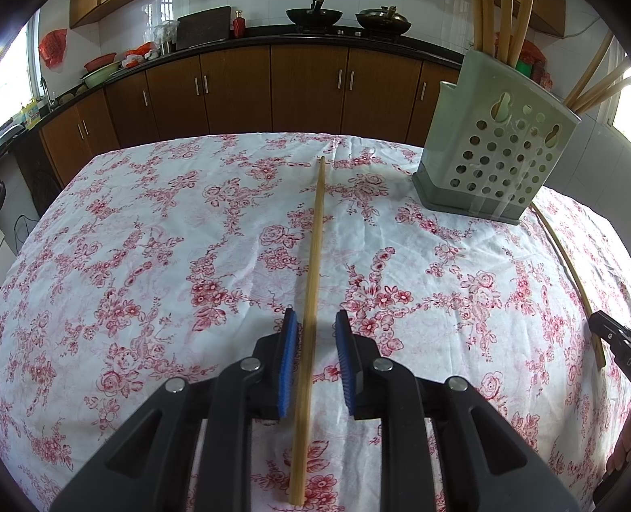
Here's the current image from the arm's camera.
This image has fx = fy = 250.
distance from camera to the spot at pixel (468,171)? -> Estimated at 17.0cm.
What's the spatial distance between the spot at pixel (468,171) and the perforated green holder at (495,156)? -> ~2.9cm
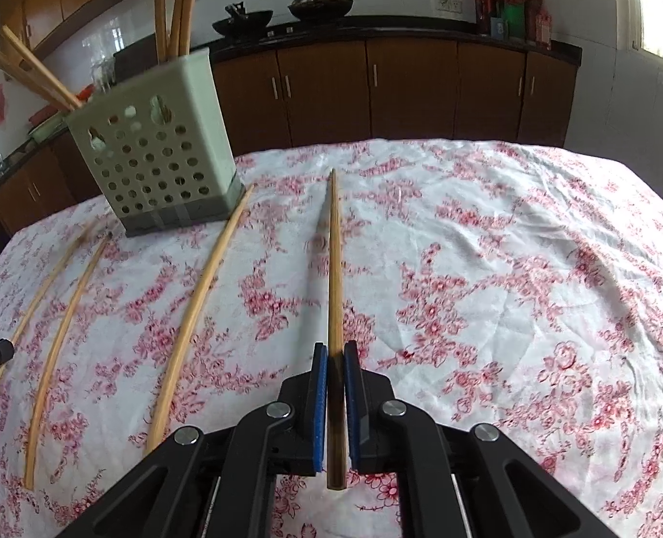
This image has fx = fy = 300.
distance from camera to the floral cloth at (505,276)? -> Estimated at 17.1cm.
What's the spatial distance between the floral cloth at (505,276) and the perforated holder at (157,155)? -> ~27.2cm
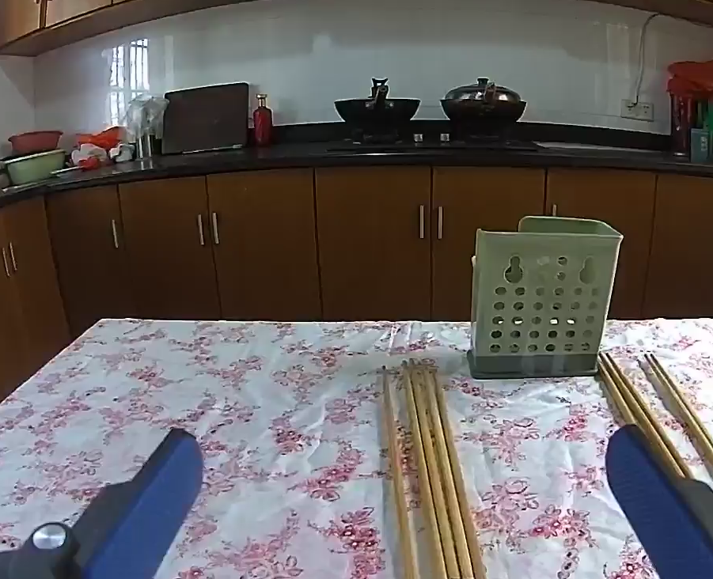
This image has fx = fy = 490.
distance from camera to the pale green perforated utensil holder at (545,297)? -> Estimated at 41.5cm.
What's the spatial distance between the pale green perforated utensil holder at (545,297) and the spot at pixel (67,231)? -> ~189.3cm
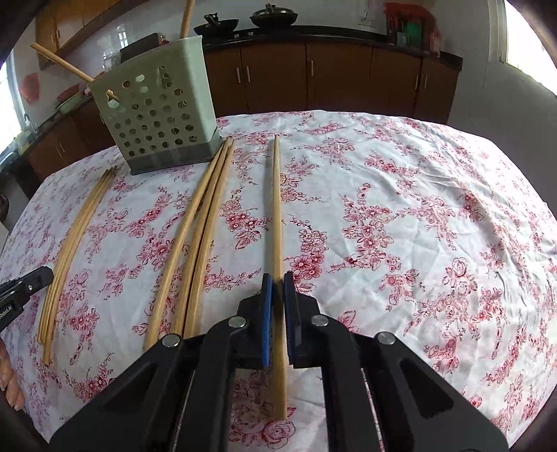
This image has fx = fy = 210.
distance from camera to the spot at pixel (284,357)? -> Estimated at 10.1cm.
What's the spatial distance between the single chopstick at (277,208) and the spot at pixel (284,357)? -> ~11.0cm
